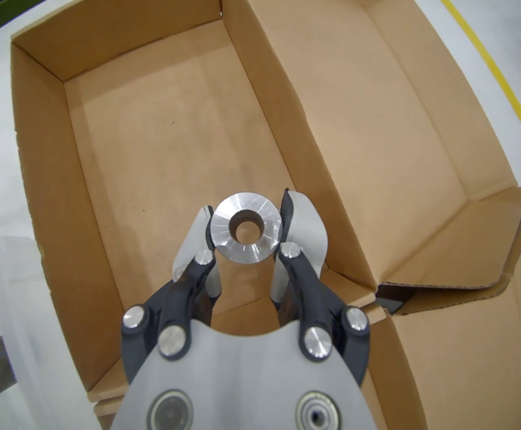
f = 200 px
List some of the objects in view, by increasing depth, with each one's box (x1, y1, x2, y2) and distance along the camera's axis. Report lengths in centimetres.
1. brown cardboard box: [94, 299, 427, 430], 15.4 cm
2. brown cardboard box: [12, 0, 521, 401], 20.5 cm

